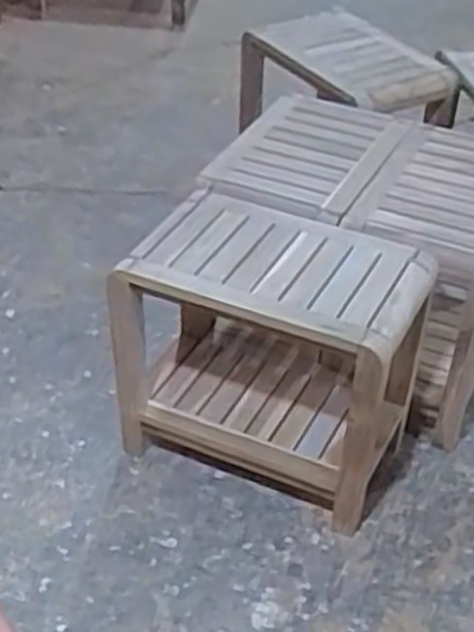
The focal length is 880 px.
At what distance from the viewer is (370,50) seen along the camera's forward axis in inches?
87.58

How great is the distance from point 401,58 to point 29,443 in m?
1.26

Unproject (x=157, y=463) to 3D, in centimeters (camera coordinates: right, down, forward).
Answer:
(-16.1, 29.7, 175.5)

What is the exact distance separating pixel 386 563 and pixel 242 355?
54.3 centimetres

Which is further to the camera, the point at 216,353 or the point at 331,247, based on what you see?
the point at 216,353

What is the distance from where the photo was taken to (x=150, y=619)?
57.91 inches

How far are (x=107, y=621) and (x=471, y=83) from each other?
5.028ft

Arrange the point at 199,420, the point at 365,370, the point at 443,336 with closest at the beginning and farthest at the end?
the point at 365,370, the point at 199,420, the point at 443,336

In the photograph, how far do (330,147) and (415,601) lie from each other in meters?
0.94

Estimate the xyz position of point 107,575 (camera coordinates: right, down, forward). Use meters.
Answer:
(-0.234, 0.466, 1.543)

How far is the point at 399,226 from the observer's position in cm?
165.3

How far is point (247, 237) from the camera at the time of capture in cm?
161.2

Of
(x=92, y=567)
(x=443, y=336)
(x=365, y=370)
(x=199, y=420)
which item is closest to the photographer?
(x=365, y=370)

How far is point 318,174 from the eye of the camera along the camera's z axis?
72.03 inches

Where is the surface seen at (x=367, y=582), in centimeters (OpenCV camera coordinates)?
(23.2, 46.9, 151.1)

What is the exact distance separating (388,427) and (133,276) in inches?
21.74

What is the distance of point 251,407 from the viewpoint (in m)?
1.74

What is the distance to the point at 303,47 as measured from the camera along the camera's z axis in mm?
2321

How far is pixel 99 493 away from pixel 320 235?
0.65 meters

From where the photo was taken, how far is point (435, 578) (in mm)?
1544

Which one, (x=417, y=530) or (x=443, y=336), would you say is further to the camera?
(x=443, y=336)

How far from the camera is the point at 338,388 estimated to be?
5.737ft

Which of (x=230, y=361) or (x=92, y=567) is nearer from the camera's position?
(x=92, y=567)
